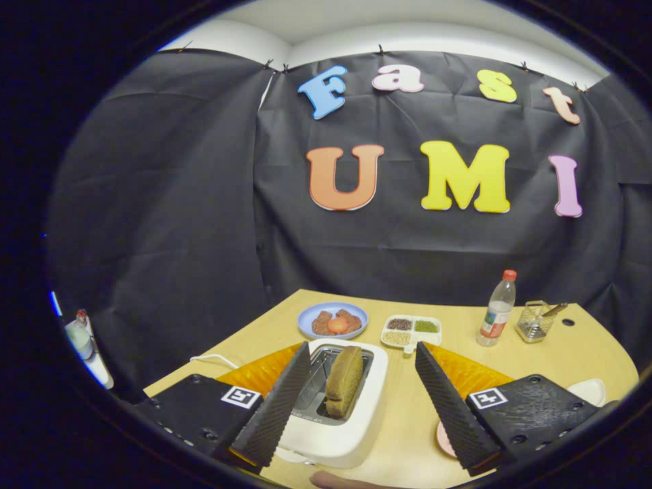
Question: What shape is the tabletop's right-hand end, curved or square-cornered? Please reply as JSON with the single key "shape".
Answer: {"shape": "curved"}

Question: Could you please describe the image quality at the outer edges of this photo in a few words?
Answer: Dark, with heavy fisheye vignetting.

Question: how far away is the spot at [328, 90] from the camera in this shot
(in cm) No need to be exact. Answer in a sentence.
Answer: The depth is 81 centimeters.

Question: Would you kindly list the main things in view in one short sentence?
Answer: There is a table with a white toaster holding bread, a plate of food, a sectioned dish, a bottle and a clear container, with two gripper jaws in front and colourful letters on a black curtain behind.

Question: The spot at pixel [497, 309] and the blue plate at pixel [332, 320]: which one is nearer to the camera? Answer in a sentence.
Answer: The closer one is the spot at pixel [497, 309].

